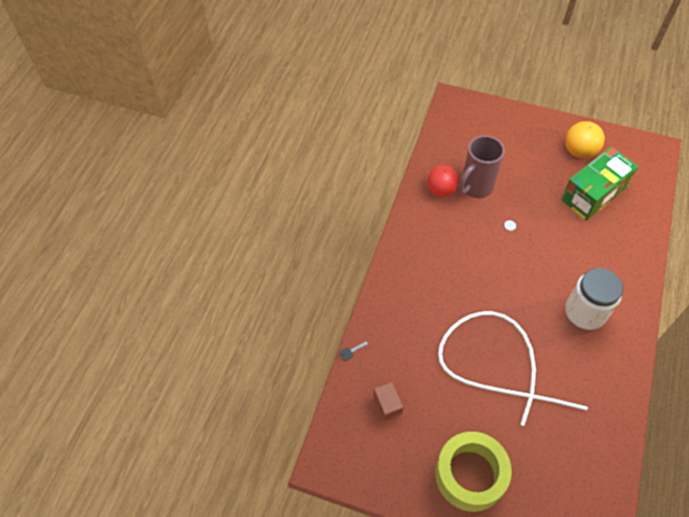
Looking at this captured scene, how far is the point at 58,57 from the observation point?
2.638m

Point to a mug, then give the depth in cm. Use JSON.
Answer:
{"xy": [479, 171], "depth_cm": 133.2}

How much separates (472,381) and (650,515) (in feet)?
3.054

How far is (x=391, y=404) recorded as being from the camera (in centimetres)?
114.5

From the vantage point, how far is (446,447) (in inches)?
43.01

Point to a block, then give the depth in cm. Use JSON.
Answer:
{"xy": [388, 401], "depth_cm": 114.8}

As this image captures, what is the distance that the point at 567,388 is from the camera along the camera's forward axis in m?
1.192

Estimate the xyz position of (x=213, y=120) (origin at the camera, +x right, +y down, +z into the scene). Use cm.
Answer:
(-51.3, -54.2, 273.6)

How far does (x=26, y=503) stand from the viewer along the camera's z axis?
198.4cm

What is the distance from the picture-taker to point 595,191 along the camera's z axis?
132.3 centimetres

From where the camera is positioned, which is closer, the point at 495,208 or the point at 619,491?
the point at 619,491

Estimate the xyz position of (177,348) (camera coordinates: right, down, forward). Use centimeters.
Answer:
(-53.5, 28.7, 223.0)

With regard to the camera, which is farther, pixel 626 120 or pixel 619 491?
pixel 626 120

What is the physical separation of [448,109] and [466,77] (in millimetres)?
1409

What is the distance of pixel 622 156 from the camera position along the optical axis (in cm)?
136.6

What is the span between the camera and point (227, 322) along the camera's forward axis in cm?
227.6

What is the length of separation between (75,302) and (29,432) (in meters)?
0.443

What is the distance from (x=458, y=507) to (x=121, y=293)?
5.166 feet
